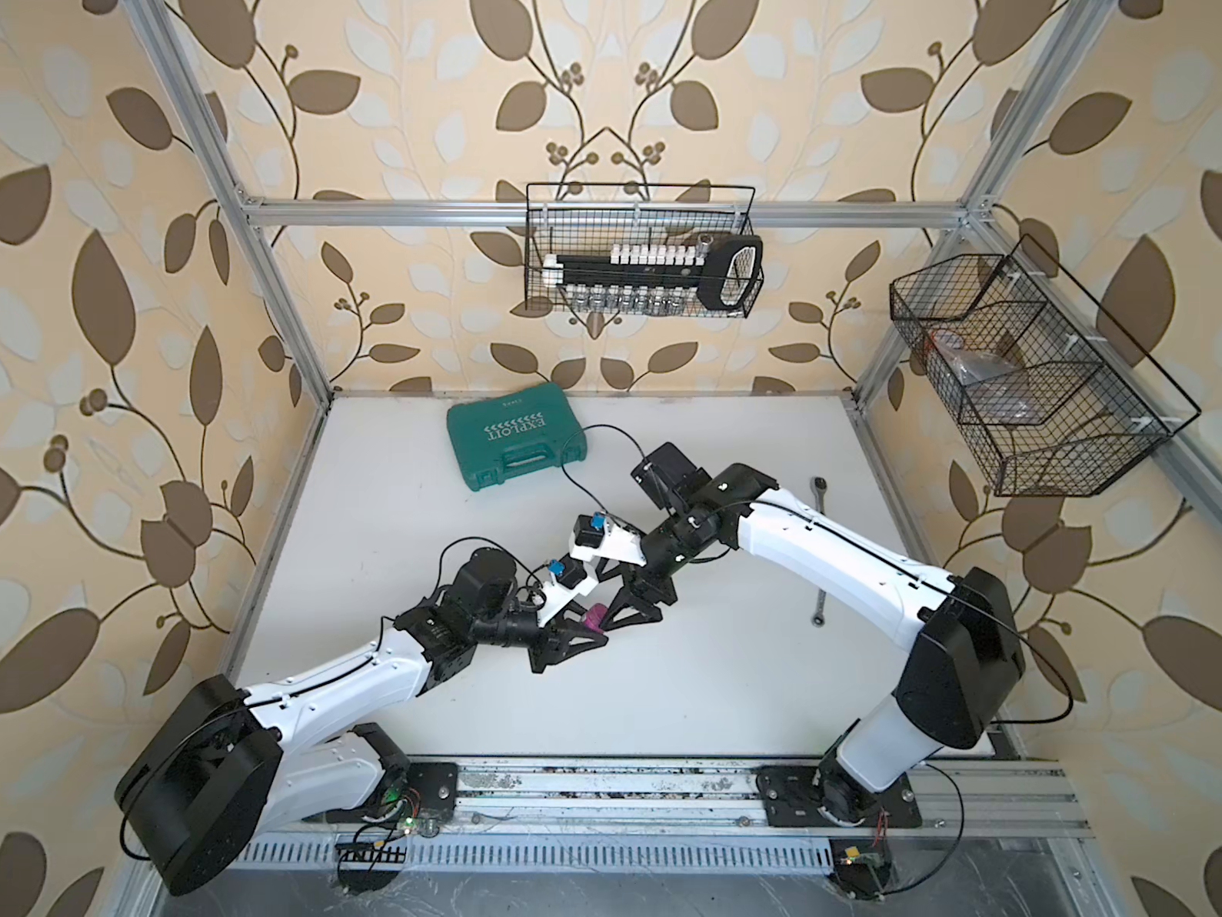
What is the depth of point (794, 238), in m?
0.994
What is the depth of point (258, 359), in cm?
104.2
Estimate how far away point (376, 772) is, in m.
0.623
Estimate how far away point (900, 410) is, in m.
1.158
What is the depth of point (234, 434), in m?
0.950
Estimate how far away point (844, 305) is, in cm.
109.1
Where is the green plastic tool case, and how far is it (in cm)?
(508, 435), 109.6 cm
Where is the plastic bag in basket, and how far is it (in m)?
(996, 388), 0.711 m
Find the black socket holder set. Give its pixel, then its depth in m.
(629, 280), 0.869 m
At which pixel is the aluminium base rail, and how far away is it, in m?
(1030, 818), 0.736 m
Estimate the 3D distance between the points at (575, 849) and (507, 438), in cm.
66.1
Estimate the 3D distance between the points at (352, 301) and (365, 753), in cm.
80.1
